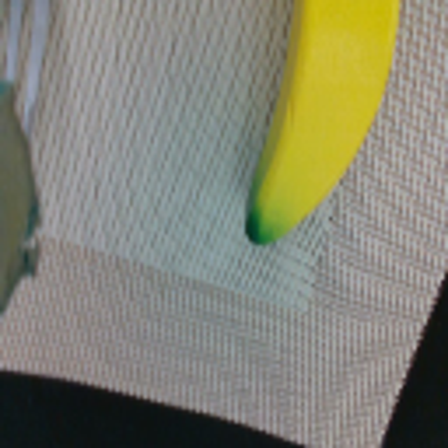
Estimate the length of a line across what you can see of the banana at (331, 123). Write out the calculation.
Real size ≈ 2.0 cm
Edges: (276, 110), (365, 131)
Apparent size = sqrt((365 - 276)^2 + (131 - 110)^2) = 91 px
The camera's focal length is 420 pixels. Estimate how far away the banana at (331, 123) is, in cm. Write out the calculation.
Distance = focal length * real size / apparent size = 420 * 2.0 / 91 = 9.2 cm
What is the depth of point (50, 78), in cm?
11.8
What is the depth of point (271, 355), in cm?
14.9
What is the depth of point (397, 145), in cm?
12.3
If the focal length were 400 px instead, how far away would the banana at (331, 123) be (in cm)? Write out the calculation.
Distance = focal length * real size / apparent size = 400 * 2.0 / 91 = 8.8 cm
